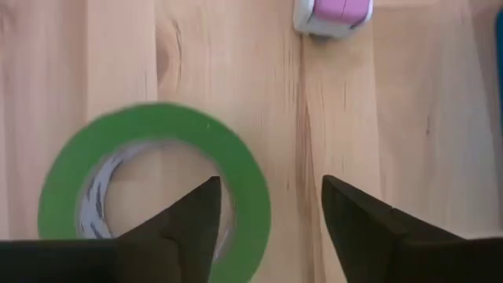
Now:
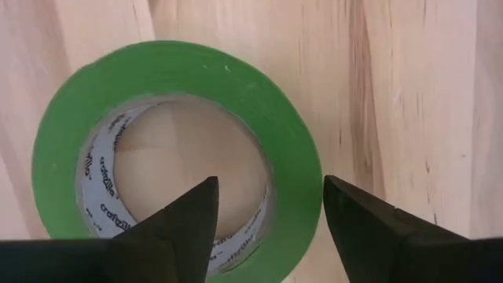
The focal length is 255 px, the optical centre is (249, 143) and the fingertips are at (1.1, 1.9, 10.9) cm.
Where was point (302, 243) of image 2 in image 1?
[253, 263]
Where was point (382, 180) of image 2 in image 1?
[319, 220]
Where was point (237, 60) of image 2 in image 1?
[216, 120]
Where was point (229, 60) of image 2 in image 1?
[210, 119]
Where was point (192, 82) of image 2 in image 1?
[182, 132]
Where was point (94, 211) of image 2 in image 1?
[86, 228]
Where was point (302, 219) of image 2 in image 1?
[255, 243]
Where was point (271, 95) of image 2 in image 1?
[238, 146]
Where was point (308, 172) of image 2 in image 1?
[262, 209]
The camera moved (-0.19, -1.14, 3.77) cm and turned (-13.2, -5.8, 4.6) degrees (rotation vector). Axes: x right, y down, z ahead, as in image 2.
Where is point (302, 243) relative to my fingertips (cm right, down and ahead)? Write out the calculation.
In image 1: (253, 263)
Lens distortion: small
With the camera's turn undone = (253, 263) rotated by (13.2, 5.8, -4.6) degrees = (284, 196)
Parallax in y = 196 - 243 = -47 px
Pixels from centre = 196 - 143 = 53 px
Depth = (focal length * move down - pixels from centre * move ahead) / parallax = (255 * (-1.14) - 53 * 3.77) / (-47) = (-290.7 - 199.81) / (-47) = -490.51 / (-47) = 10.4 cm
Right of the camera = (x - centre x) * depth / focal length = (302 - 249) * 10.4 / 255 = 2.2 cm
Down from the camera = (y - centre y) * depth / focal length = (243 - 143) * 10.4 / 255 = 4.1 cm
From the fingertips = (right, down, depth) - fingertips = (2.2, 4.1, 10.4) - (1.1, 1.9, 10.9) = (1.1, 2.2, -0.5) cm
Between the fingers? no
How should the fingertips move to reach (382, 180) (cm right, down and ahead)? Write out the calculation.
In image 1: (319, 220)
Lens distortion: small
With the camera's turn undone = (319, 220) rotated by (13.2, 5.8, -4.6) degrees = (348, 154)
Parallax in x = 348 - 382 = -34 px
Pixels from centre = 348 - 249 = 99 px
Depth = (focal length * move right - pixels from centre * move ahead) / parallax = (255 * (-0.19) - 99 * 3.77) / (-34) = (-48.45 - 373.23) / (-34) = -421.68 / (-34) = 12.4 cm
Right of the camera = (x - centre x) * depth / focal length = (382 - 249) * 12.4 / 255 = 6.5 cm
Down from the camera = (y - centre y) * depth / focal length = (180 - 143) * 12.4 / 255 = 1.8 cm
From the fingertips = (right, down, depth) - fingertips = (6.5, 1.8, 12.4) - (1.1, 1.9, 10.9) = (5.4, -0.1, 1.5) cm
Between the fingers? no
